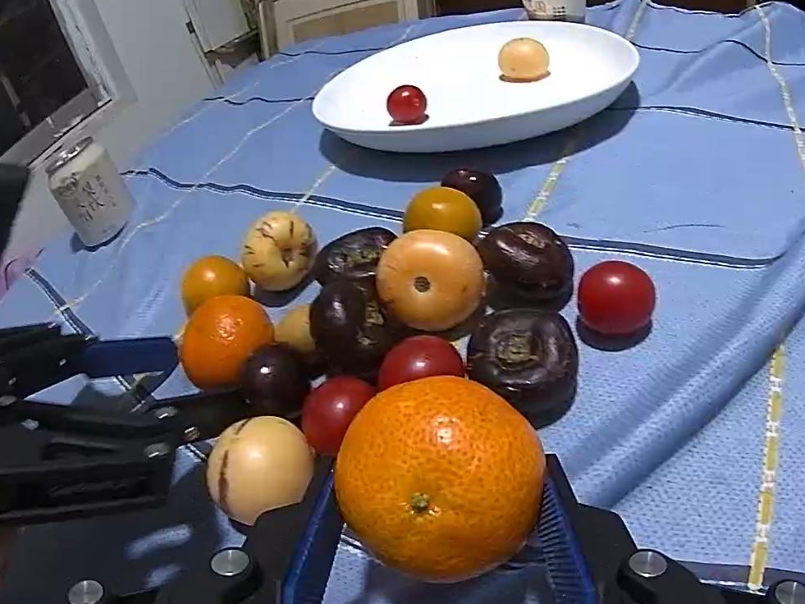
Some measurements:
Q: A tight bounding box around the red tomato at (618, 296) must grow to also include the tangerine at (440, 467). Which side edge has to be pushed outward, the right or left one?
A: left
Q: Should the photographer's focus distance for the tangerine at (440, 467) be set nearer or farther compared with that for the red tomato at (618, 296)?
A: nearer
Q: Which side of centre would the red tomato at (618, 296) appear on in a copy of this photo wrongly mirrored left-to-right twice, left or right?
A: right
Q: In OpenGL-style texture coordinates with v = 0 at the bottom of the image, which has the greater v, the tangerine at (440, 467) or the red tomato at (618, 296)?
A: the red tomato
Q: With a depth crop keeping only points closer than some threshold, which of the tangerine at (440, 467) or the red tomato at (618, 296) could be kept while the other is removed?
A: the tangerine
